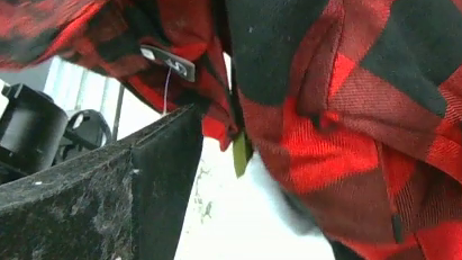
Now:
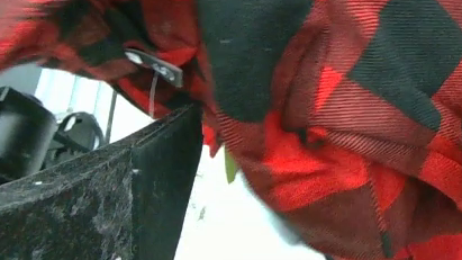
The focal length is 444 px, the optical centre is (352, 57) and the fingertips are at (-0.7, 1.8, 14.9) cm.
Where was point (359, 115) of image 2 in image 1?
[370, 101]
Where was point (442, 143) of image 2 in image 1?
[449, 128]
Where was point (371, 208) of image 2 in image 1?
[382, 192]
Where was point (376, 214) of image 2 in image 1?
[386, 198]
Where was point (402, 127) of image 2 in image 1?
[411, 113]
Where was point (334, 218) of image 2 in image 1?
[347, 201]
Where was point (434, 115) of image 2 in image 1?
[440, 102]
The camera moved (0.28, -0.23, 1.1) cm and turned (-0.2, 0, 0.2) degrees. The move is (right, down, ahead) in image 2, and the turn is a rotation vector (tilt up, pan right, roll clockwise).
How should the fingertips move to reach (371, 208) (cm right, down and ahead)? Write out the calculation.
In image 1: (382, 192)
Lens distortion: small
Corrected for the turn = (382, 192) rotated by (0.2, 0, -0.2) degrees = (382, 190)
Shift in y = 190 - 208 = -18 px
Pixels from centre = 190 - 57 = 133 px
Depth = (focal length · move down - pixels from centre · move ahead) / shift = (444 · (-0.23) - 133 · 1.1) / (-18) = (-102.12 - 146.3) / (-18) = -248.42 / (-18) = 13.8 cm
Right of the camera = (x - centre x) · depth / focal length = (371 - 352) · 13.8 / 444 = 0.6 cm
Down from the camera = (y - centre y) · depth / focal length = (208 - 57) · 13.8 / 444 = 4.7 cm
From the fingertips = (right, down, depth) - fingertips = (0.6, 4.7, 13.8) - (-0.7, 1.8, 14.9) = (1.3, 2.9, -1.1) cm
If I closed now, would that point be between the fingertips? maybe
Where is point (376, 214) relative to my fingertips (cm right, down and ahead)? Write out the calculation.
In image 1: (386, 198)
Lens distortion: small
Corrected for the turn = (386, 198) rotated by (0.2, 0, -0.2) degrees = (386, 196)
Shift in y = 196 - 214 = -18 px
Pixels from centre = 196 - 57 = 139 px
Depth = (focal length · move down - pixels from centre · move ahead) / shift = (444 · (-0.23) - 139 · 1.1) / (-18) = (-102.12 - 152.9) / (-18) = -255.02 / (-18) = 14.2 cm
Right of the camera = (x - centre x) · depth / focal length = (376 - 352) · 14.2 / 444 = 0.8 cm
Down from the camera = (y - centre y) · depth / focal length = (214 - 57) · 14.2 / 444 = 5.0 cm
From the fingertips = (right, down, depth) - fingertips = (0.8, 5.0, 14.2) - (-0.7, 1.8, 14.9) = (1.5, 3.2, -0.7) cm
If I closed now, would that point be between the fingertips? maybe
